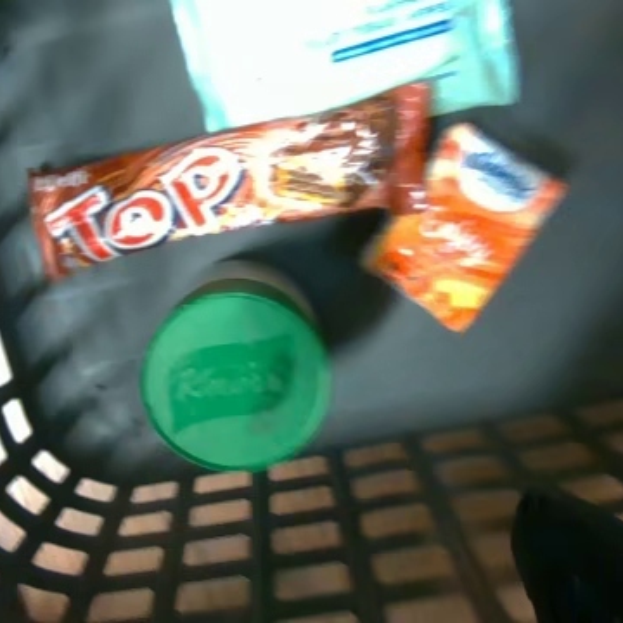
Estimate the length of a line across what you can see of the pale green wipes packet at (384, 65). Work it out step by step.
True size ~ 13.8 cm
Edge pixels: (189, 65), (516, 65)
Apparent size = 516 - 189 = 327 px
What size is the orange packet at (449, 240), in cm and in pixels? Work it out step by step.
True size ~ 6.9 cm
Edge pixels: (410, 296), (511, 155)
Apparent size = sqrt((511 - 410)**2 + (296 - 155)**2) = 173 px
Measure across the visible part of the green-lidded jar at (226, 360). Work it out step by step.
True size ~ 6.3 cm
Edge pixels: (176, 310), (307, 441)
Apparent size = sqrt((307 - 176)**2 + (441 - 310)**2) = 185 px
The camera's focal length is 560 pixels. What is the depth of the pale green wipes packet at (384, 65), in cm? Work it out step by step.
Distance = focal length * true size / apparent size = 560 * 13.8 / 327 = 23.6 cm
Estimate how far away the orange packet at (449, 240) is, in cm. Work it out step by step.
Distance = focal length * true size / apparent size = 560 * 6.9 / 173 = 22.3 cm
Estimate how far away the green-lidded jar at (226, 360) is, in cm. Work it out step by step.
Distance = focal length * true size / apparent size = 560 * 6.3 / 185 = 19.1 cm
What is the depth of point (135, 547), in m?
0.235
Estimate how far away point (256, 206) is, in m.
0.233
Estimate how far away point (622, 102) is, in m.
0.242
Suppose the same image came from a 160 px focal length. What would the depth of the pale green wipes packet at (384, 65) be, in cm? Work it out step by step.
Distance = focal length * true size / apparent size = 160 * 13.8 / 327 = 6.8 cm
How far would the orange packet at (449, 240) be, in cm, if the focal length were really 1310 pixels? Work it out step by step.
Distance = focal length * true size / apparent size = 1310 * 6.9 / 173 = 52.2 cm
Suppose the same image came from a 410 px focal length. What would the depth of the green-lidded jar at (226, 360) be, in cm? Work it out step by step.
Distance = focal length * true size / apparent size = 410 * 6.3 / 185 = 14.0 cm
